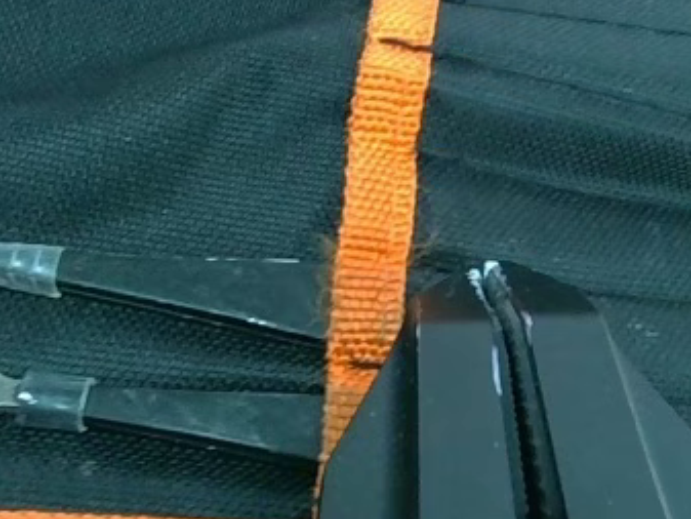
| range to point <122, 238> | 10.3 cm |
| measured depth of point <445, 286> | 8.4 cm |
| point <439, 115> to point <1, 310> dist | 6.0 cm |
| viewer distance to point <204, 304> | 9.8 cm |
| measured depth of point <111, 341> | 9.8 cm |
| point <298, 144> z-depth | 10.9 cm |
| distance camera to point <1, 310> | 9.8 cm |
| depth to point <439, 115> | 10.9 cm |
